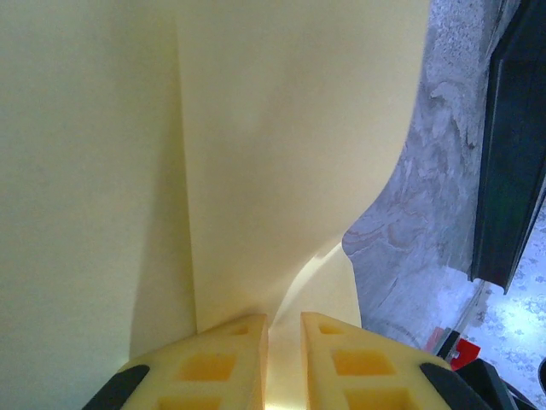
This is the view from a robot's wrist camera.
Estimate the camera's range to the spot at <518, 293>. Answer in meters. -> 0.619 m.
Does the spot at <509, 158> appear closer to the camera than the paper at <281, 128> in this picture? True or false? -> False.
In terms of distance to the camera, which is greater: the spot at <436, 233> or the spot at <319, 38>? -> The spot at <436, 233>.
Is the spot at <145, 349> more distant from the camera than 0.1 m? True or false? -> False.
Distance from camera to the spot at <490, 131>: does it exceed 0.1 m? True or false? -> True.
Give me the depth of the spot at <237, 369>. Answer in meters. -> 0.062 m.
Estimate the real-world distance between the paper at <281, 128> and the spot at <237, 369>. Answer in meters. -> 0.049 m.
